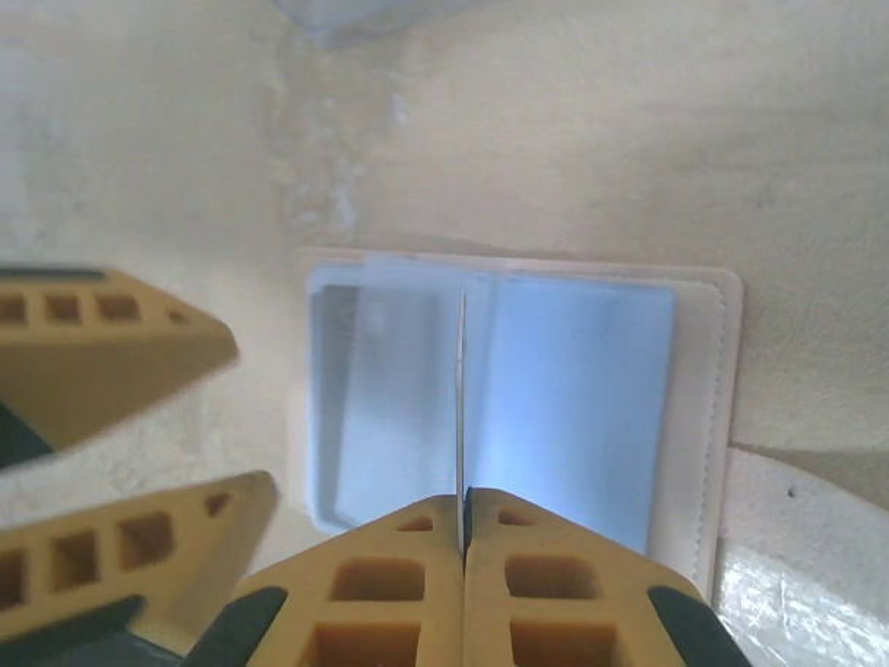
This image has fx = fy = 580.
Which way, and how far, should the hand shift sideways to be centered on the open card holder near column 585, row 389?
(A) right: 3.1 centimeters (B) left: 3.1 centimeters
A
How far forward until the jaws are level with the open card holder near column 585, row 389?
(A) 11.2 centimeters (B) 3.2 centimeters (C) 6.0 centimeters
C
